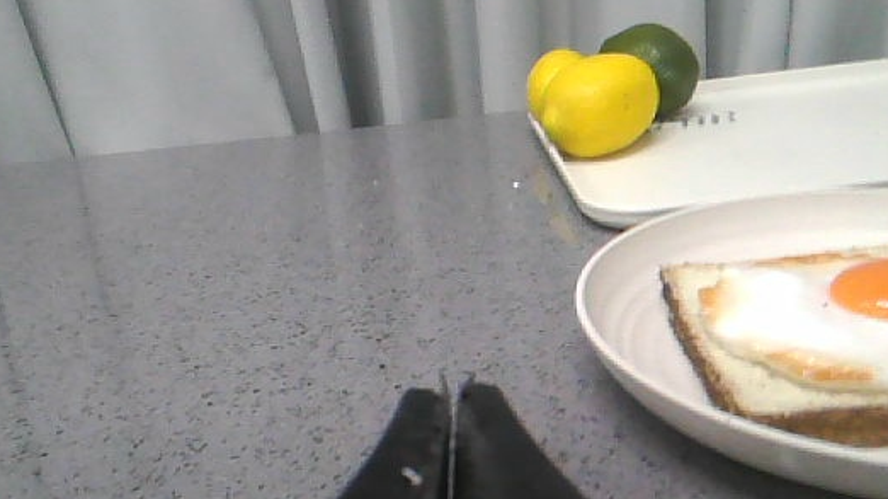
will need to grip the lemon at (601, 101), how wide is it
[metres] Leave out the unit. 0.075
what depth is the lemon at (601, 101) at
[metres] Leave out the unit. 0.514
